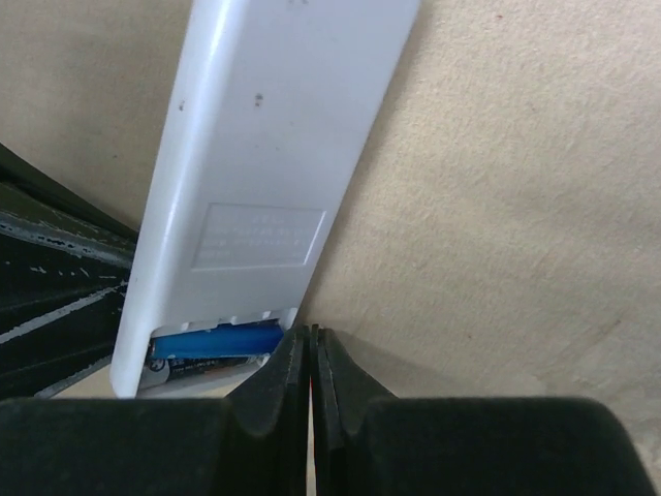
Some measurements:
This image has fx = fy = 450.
- Please tell me the depth of the spot at pixel (398, 342) as seen from the camera. Measure in inches.
- 5.9 inches.
- Is the spot at pixel (608, 205) more in the foreground than the spot at pixel (451, 349)? (yes/no)
- Yes.
- Taking 3 inches as the threshold, is the spot at pixel (407, 359) beyond it from the camera? (yes/no)
- Yes.
- Tell me how far into the scene the spot at pixel (316, 275) sits, measured from the camera. Measure in inches.
- 5.9 inches.
- Camera distance of the spot at pixel (200, 27), in inches?
- 3.3 inches.
- Is the spot at pixel (586, 132) less than 9 inches away from where the picture was taken? (yes/no)
- Yes.
- How far do you reckon the spot at pixel (407, 359) is from the spot at pixel (451, 349), in inches?
- 0.6 inches.
